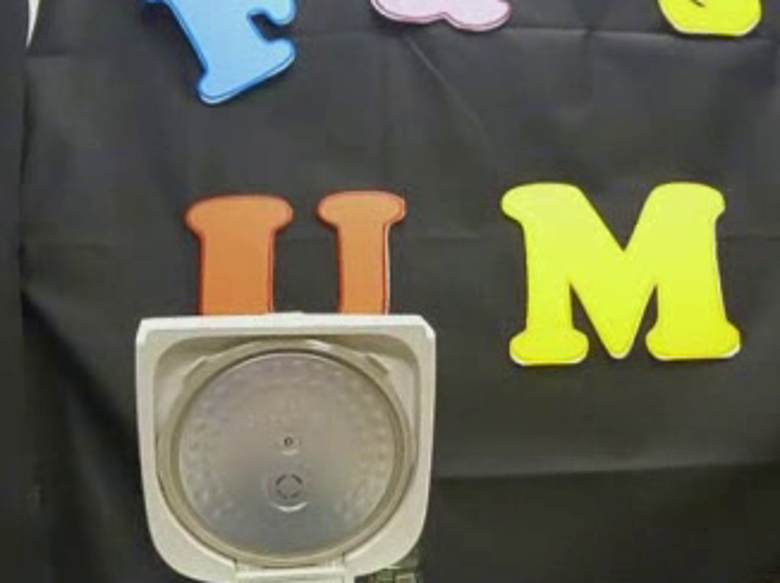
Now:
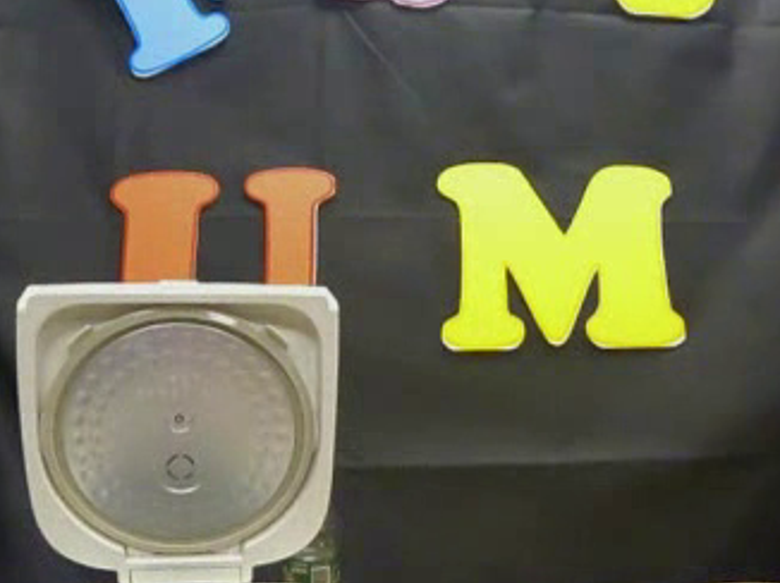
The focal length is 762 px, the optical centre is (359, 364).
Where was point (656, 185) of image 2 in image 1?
[710, 200]
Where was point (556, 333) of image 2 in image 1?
[618, 346]
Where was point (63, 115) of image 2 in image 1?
[135, 142]
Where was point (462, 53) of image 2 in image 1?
[521, 75]
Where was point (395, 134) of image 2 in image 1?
[460, 156]
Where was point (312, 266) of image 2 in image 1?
[384, 286]
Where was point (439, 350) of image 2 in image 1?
[507, 365]
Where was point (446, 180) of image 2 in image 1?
[510, 200]
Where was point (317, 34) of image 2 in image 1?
[379, 58]
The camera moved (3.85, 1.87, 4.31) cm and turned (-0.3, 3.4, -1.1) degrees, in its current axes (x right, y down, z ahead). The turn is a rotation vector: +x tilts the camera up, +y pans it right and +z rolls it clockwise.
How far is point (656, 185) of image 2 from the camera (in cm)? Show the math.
Match in image 1: (710, 200)
Lens distortion: too large to triangulate
Depth ~ 99.0 cm
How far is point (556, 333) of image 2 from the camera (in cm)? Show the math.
Match in image 1: (618, 346)
Lens distortion: too large to triangulate
Depth ~ 98.4 cm
